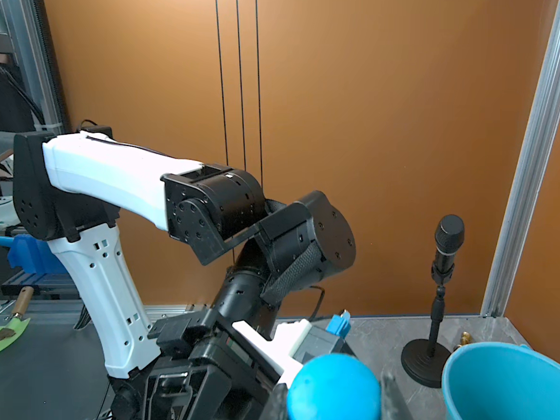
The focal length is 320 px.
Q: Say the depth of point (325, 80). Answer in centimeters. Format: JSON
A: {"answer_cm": 65.5}
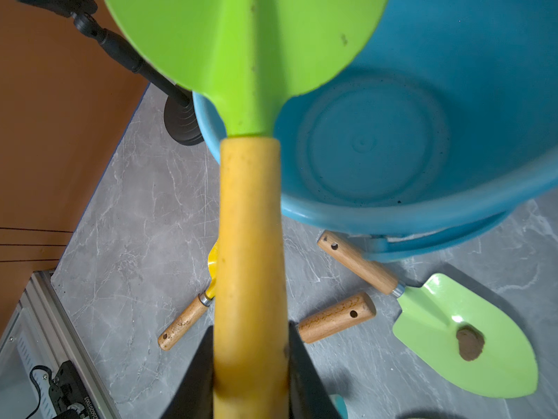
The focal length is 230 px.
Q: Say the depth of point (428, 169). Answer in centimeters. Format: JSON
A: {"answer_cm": 24.5}
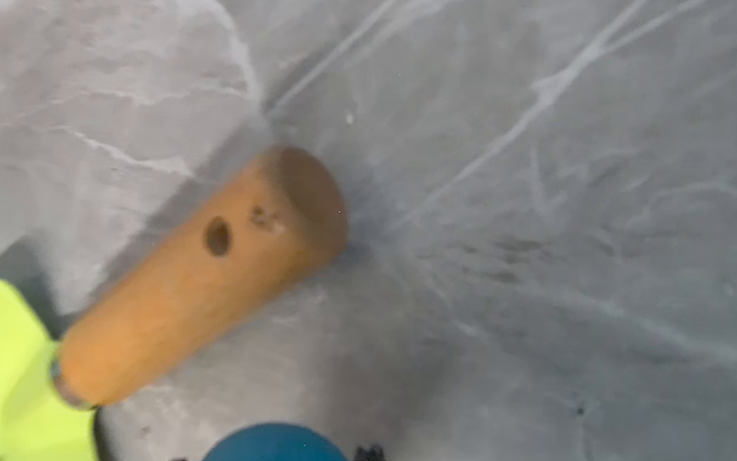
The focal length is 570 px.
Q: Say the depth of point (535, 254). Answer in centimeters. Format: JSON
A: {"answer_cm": 12.3}
